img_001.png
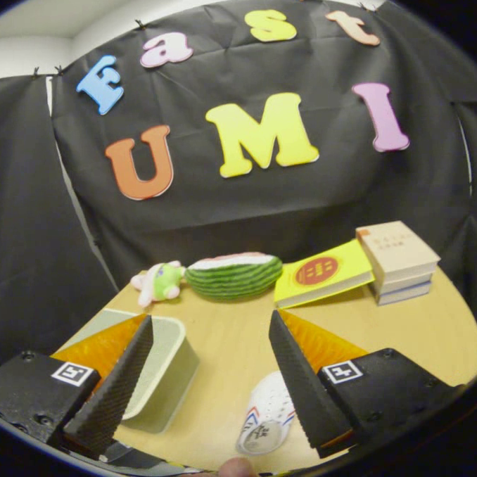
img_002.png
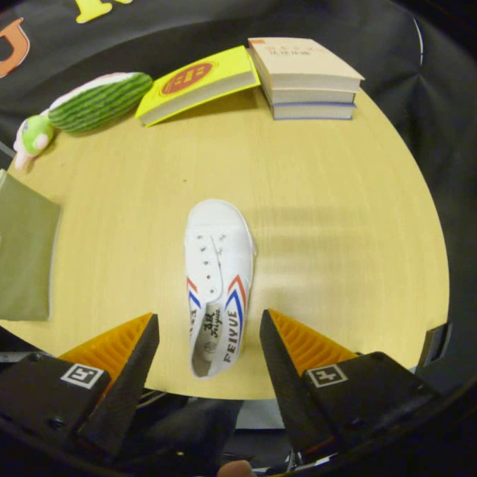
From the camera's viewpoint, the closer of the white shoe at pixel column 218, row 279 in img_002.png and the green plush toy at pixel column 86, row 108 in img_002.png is the white shoe.
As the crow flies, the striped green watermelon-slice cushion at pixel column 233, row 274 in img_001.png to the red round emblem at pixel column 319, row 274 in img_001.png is 23.6 cm.
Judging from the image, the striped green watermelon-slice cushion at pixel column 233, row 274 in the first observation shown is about 28.3 cm long.
